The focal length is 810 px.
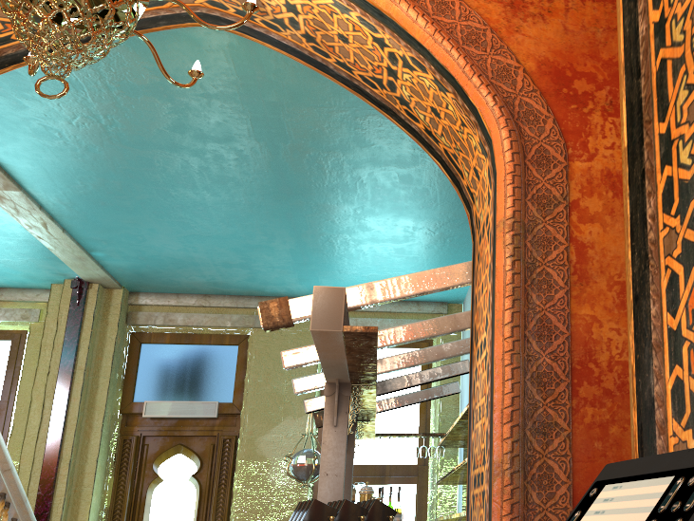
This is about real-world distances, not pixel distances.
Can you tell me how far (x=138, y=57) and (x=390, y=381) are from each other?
394 centimetres

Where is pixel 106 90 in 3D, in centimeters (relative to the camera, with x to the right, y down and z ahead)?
(-171, -125, 669)

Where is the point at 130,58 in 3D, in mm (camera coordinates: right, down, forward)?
(-1444, -1389, 6216)

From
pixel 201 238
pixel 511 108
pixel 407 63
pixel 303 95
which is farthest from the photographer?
pixel 201 238

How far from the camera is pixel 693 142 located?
133 centimetres

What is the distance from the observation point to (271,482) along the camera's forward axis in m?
11.2

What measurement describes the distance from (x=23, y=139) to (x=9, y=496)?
311 centimetres

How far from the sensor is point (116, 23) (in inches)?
127

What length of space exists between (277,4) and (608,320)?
8.97 feet

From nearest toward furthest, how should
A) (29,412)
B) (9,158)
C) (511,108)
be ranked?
(511,108), (9,158), (29,412)

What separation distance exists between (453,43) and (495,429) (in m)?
1.95

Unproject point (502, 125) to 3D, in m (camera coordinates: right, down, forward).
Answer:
(0.75, -0.67, 3.99)

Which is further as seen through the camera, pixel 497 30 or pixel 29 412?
pixel 29 412

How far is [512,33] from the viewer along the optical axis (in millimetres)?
4253

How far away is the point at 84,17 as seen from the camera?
3125 mm

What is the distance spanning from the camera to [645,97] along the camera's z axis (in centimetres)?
163

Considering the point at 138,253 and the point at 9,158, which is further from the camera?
the point at 138,253

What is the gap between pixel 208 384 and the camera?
11.8 metres

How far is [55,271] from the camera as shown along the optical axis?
11.2m

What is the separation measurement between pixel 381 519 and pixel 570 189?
2428 mm

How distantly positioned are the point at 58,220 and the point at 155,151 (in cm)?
229

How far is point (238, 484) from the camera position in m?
11.2

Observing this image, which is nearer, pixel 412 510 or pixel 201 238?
pixel 201 238
